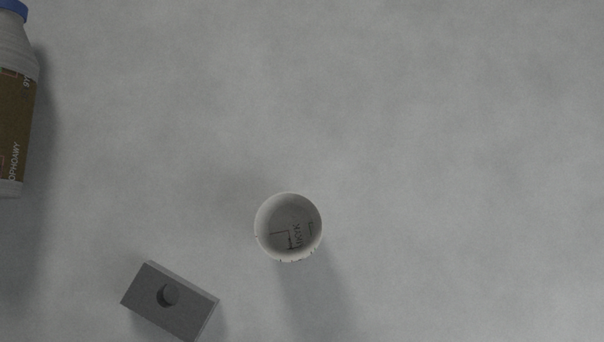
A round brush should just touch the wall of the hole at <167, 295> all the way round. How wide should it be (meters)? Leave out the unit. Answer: 0.022
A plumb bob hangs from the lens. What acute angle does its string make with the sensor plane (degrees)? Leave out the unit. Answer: 80
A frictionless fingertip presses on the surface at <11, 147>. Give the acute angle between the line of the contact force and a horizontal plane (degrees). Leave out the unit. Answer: 12
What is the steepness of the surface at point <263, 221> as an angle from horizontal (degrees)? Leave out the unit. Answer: 81
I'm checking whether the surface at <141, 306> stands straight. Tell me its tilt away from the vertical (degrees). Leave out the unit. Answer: 90
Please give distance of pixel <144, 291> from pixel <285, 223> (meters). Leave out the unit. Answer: 0.145
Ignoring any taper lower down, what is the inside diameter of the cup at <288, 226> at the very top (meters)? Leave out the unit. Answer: 0.057
